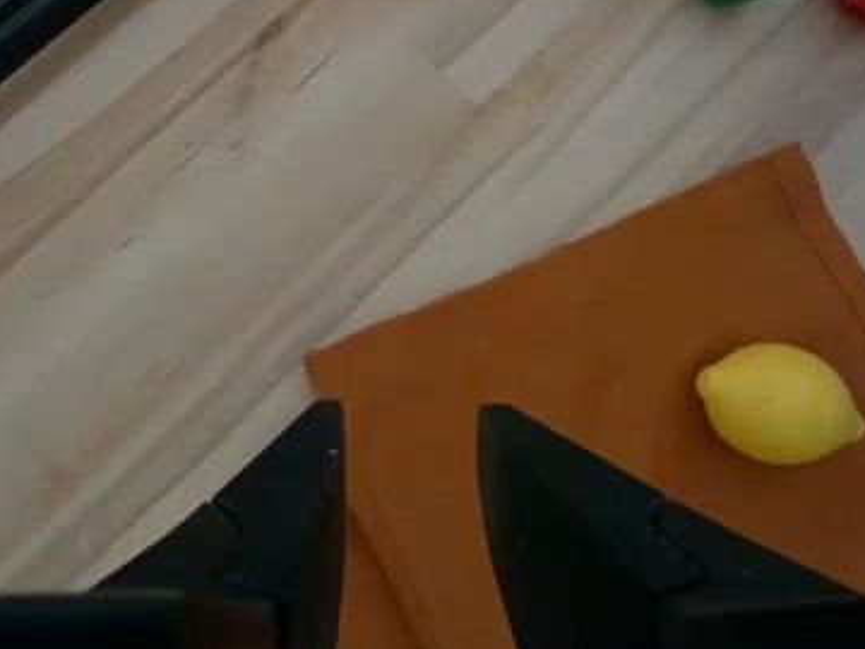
**Question:** Find the true width of the lemon at 774,393.
A. 7.1 cm
B. 2.0 cm
C. 4.7 cm
D. 3.0 cm
**Answer:** C

**Question:** How far apart, point to point, are the orange cloth at 582,340 and the lemon at 774,393?
A. 7.0 cm
B. 11.9 cm
**Answer:** A

